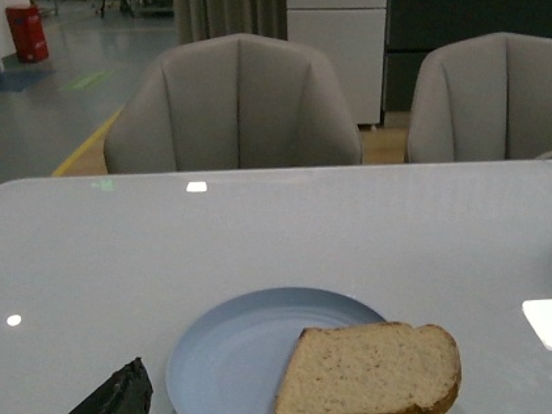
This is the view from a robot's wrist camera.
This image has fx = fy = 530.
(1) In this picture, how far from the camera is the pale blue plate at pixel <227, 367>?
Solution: 0.445 meters
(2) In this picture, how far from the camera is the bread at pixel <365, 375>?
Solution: 0.388 meters
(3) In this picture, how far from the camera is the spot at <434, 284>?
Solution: 0.548 meters
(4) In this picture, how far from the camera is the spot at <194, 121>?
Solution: 1.030 meters
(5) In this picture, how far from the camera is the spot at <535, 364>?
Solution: 0.433 meters
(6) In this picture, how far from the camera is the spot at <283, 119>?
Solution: 1.003 meters
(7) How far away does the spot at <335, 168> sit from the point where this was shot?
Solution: 0.865 meters
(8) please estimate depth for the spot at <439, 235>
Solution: 0.645 meters
